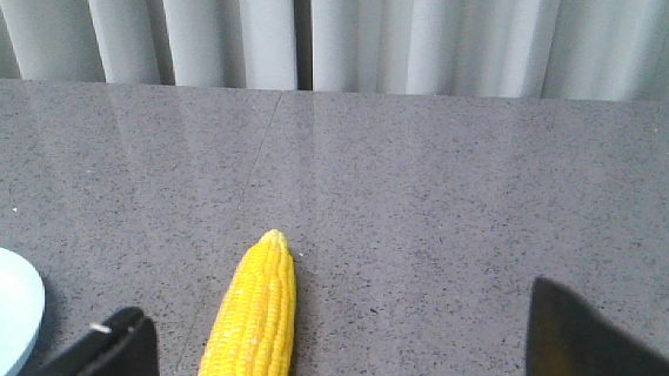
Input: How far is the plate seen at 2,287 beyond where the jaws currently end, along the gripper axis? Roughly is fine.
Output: Roughly 0.27 metres ahead of the tips.
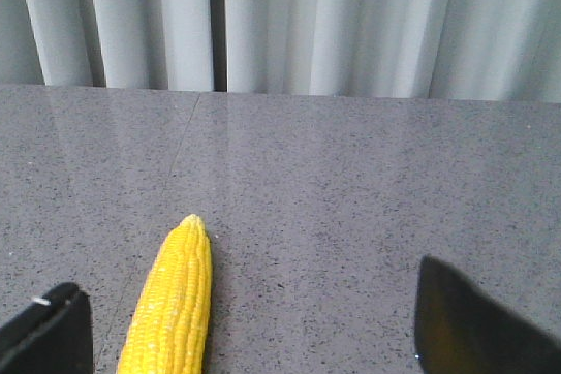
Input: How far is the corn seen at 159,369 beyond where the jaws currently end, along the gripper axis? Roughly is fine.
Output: Roughly 0.14 metres ahead of the tips.
